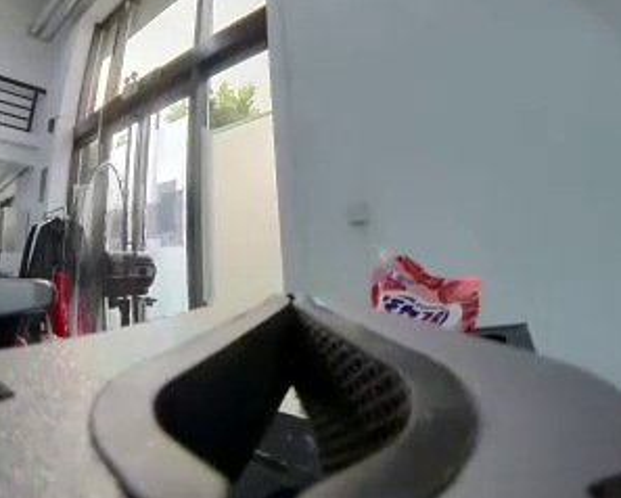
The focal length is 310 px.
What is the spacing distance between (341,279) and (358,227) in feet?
0.74

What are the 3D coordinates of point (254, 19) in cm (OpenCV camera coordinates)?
(-39.2, -153.2, 173.0)

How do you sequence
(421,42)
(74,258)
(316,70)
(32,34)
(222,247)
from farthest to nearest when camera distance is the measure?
1. (32,34)
2. (74,258)
3. (222,247)
4. (316,70)
5. (421,42)

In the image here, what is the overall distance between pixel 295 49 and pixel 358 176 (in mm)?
740

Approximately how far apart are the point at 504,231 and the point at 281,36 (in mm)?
1375

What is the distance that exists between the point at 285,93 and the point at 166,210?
4.909ft

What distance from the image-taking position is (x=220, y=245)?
6.910 ft

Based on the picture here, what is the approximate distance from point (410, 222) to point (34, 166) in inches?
200.25

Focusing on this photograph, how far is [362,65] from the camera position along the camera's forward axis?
116.9cm

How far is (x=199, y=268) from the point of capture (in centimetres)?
218.0

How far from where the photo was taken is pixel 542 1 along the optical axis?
2.531 feet

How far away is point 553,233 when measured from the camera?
0.92 metres

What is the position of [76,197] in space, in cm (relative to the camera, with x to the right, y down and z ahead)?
(-288.9, -46.0, 334.4)

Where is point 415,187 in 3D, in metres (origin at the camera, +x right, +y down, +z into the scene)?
(0.391, -0.215, 1.131)

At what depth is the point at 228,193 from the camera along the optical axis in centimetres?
204.2

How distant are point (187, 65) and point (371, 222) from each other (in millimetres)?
2002

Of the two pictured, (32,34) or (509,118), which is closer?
(509,118)

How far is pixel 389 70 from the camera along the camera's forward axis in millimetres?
1113

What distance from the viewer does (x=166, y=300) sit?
2432 mm

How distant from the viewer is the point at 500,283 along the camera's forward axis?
1020 millimetres

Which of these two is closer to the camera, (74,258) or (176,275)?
(176,275)

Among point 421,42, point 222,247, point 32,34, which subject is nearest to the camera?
point 421,42

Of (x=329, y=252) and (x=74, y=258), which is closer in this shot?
(x=329, y=252)
